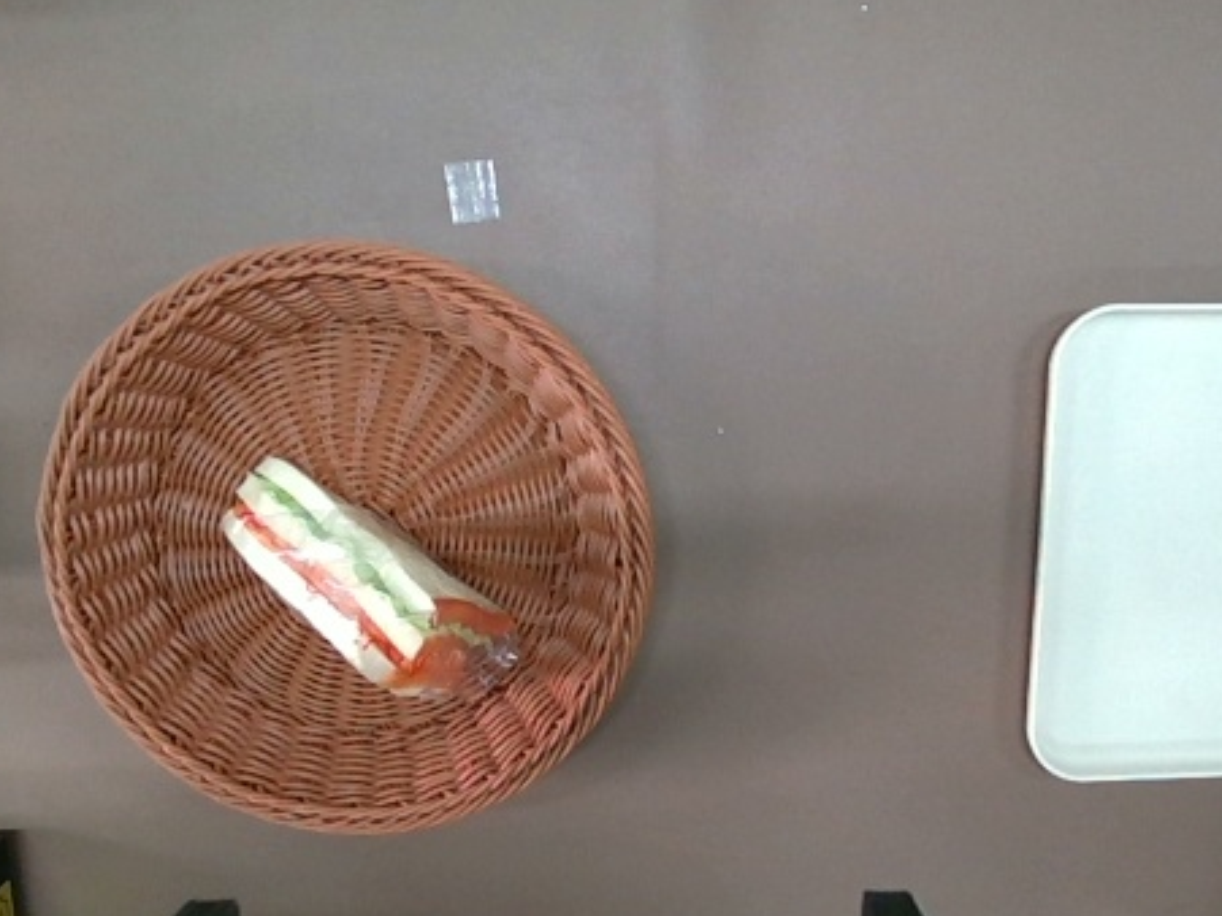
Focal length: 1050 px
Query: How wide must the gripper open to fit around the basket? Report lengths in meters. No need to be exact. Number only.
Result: 0.30
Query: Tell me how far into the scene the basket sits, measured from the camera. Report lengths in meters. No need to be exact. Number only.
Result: 0.53
